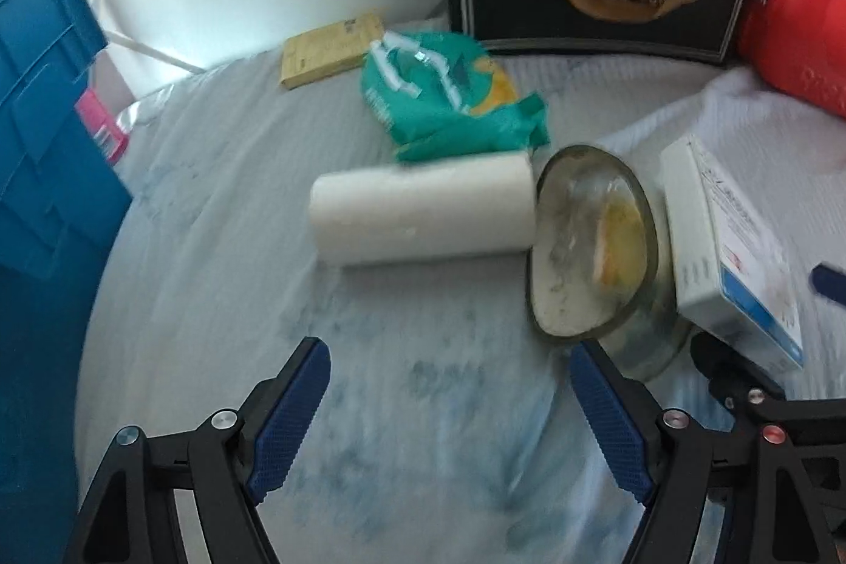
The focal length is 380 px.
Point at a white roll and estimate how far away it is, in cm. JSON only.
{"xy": [459, 205], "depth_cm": 16.1}
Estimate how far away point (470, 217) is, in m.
0.16
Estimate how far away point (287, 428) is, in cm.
7.8
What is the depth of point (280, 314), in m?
0.18
